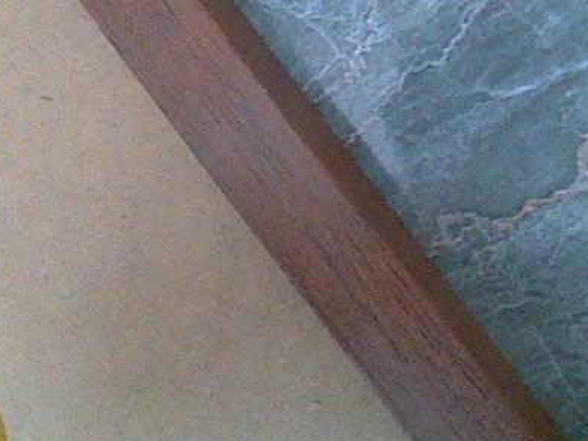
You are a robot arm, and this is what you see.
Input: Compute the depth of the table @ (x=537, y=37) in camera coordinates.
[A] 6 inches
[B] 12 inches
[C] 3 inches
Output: [C] 3 inches
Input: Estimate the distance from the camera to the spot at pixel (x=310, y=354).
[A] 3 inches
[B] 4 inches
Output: [B] 4 inches
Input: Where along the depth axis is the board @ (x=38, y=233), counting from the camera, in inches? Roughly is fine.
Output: 4 inches
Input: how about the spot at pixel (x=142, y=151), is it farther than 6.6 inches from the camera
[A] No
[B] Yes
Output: [A] No
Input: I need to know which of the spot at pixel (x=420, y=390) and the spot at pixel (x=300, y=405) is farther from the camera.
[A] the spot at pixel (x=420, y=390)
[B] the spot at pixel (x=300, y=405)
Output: [B] the spot at pixel (x=300, y=405)
